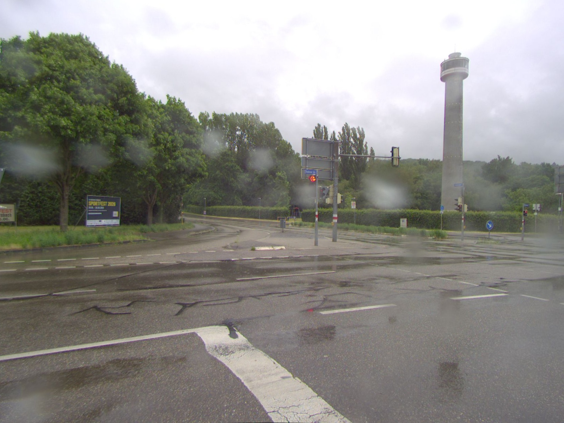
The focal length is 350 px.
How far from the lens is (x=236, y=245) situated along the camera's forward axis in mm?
14933

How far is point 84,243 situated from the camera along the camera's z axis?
15.5 m

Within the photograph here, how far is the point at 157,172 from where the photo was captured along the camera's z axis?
3037 cm

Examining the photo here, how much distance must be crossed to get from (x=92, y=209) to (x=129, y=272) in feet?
18.9

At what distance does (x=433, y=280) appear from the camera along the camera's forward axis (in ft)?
26.8

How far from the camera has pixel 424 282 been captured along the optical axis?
7885 millimetres

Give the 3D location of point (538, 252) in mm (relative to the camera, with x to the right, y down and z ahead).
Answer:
(11339, 1743, 15720)

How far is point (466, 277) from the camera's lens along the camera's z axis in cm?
863

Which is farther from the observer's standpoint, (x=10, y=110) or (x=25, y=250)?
(x=10, y=110)

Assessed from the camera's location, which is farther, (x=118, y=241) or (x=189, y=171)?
(x=189, y=171)

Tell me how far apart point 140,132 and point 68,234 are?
408 inches

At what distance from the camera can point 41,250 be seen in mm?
13806

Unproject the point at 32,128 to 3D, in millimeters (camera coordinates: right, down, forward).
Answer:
(-13592, -4360, 18540)

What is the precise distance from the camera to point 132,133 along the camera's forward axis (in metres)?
23.5

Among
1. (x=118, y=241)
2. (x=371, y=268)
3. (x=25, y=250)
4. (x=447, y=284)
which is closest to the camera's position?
(x=447, y=284)

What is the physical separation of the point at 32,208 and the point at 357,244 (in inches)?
1377

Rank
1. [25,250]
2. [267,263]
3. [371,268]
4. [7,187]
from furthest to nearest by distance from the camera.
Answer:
[7,187]
[25,250]
[267,263]
[371,268]

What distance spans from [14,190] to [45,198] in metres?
2.77

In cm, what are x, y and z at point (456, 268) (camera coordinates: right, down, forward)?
(504, 158, 1019)

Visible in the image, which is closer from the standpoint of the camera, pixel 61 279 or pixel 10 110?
pixel 10 110

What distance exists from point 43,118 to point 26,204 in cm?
2347

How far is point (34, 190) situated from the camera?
36305 mm

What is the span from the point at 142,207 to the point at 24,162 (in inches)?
782
